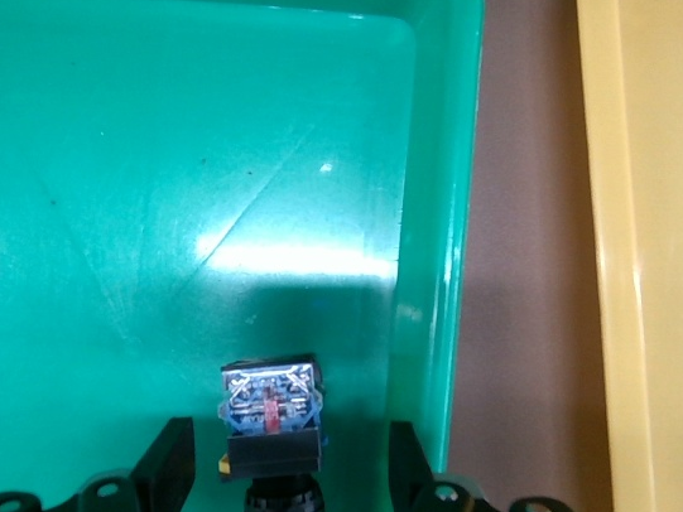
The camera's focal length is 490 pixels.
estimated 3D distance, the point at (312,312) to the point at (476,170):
3.5 inches
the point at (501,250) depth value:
7.9 inches
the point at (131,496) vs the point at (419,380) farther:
the point at (419,380)
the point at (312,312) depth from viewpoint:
7.8 inches
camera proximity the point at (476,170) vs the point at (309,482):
the point at (309,482)
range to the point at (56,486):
7.5 inches
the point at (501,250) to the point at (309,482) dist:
4.6 inches
